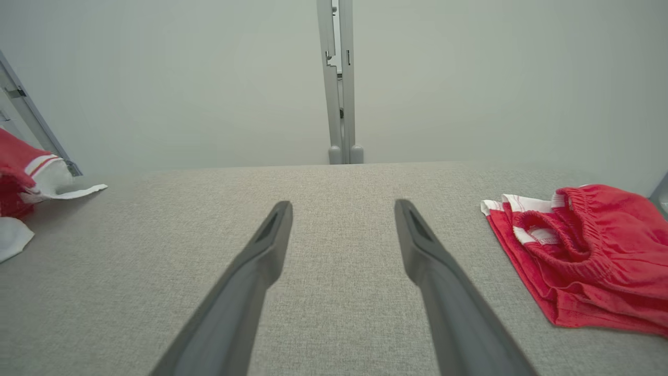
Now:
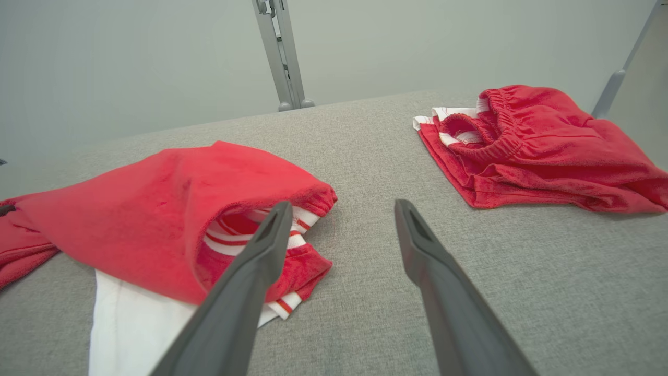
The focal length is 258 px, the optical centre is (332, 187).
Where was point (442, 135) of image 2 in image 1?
[517, 230]
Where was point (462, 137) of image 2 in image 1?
[538, 234]
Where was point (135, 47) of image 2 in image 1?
[209, 82]
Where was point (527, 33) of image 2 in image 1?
[590, 105]
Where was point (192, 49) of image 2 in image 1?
[259, 89]
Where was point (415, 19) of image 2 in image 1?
[475, 82]
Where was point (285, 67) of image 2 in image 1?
[340, 113]
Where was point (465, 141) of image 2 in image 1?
[542, 241]
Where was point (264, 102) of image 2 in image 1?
[316, 143]
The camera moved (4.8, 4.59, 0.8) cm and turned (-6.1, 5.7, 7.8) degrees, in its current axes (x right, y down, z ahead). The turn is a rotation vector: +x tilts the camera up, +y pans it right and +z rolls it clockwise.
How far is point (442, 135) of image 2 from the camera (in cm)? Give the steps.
In image 1: (517, 230)
Lens distortion: small
Corrected for the turn = (517, 230) rotated by (6.1, -5.7, -7.8) degrees = (482, 178)
Shift in y = 178 - 135 = 43 px
Pixels from centre = 178 - 187 = -9 px
Depth = (focal length * move down - pixels from centre * move ahead) / shift = (258 * 4.59 - (-9) * 0.8) / 43 = (1184.22 - (-7.2)) / 43 = 1191.42 / 43 = 27.7 cm
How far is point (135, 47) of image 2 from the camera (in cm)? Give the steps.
In image 1: (209, 82)
Lens distortion: too large to triangulate
Estimated depth ≈ 64.4 cm
